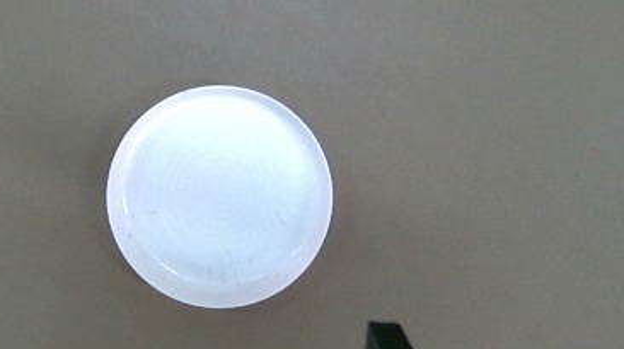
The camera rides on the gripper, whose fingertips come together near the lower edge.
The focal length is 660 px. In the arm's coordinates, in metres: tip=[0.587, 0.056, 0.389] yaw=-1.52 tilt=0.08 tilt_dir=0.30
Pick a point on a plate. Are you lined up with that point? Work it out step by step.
Plate: at (220, 179)
Where the gripper would land: (215, 153)
Offset right in the picture ≈ 0.005 m
Offset up in the picture ≈ -0.022 m
Picture right, in the arm's axes = (cos(yaw), sin(yaw)) = (cos(-1.52), sin(-1.52)) = (0.051, -0.999)
Picture up, in the arm's axes = (-sin(yaw), cos(yaw)) = (0.999, 0.051)
Move = offset right × picture right + offset up × picture up = 0.005 × (0.051, -0.999) + (-0.022) × (0.999, 0.051) = (-0.022, -0.006) m
Goal = tip + move = (0.587, 0.056) + (-0.022, -0.006) = (0.565, 0.050) m
Length of the move = √((-0.022)² + (-0.006)²) = 0.023 m
Lined up (within 0.02 m)? 0.023 ≥ 0.02, so no
